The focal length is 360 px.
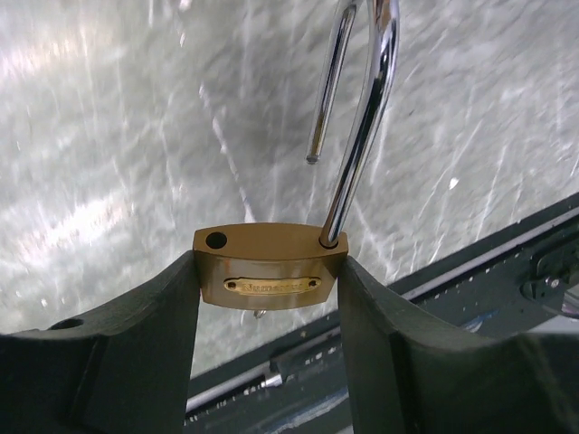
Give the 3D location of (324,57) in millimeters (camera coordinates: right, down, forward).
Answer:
(23, -106, 230)

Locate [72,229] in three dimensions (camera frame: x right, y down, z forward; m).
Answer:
(-0.136, 0.006, 0.222)

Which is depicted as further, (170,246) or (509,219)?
(509,219)

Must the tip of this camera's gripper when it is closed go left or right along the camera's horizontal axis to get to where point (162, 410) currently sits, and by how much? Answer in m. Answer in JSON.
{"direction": "left", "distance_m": 0.027}

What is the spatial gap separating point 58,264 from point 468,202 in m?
0.328

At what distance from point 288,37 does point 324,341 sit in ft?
0.839

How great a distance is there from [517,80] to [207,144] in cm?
25.3

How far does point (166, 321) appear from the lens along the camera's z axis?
0.092 meters

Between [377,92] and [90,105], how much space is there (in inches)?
6.74

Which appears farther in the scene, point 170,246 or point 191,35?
point 170,246

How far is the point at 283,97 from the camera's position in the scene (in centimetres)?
23.2

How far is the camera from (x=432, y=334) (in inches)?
2.68

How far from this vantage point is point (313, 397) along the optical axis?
0.348 metres

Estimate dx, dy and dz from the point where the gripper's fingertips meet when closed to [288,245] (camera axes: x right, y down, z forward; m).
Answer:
(0.006, -0.008, -0.018)

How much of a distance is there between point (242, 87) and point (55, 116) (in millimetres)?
108

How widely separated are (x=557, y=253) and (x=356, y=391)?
1.247ft

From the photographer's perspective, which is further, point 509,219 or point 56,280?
point 509,219

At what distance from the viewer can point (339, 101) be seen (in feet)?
0.801

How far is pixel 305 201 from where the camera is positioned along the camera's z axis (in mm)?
266

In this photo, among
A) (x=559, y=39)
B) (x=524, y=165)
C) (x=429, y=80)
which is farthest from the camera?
(x=524, y=165)

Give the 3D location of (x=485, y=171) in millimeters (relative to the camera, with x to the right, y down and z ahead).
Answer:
(174, -42, 310)

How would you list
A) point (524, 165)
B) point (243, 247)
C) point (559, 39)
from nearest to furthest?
point (243, 247) → point (559, 39) → point (524, 165)

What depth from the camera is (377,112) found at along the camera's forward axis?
107 mm

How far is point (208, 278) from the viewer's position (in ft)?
0.452

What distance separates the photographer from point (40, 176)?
0.673 feet

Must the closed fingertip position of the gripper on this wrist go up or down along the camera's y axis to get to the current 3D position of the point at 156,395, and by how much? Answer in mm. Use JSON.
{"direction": "down", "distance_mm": 26}

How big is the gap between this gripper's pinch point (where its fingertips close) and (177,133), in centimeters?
11.8
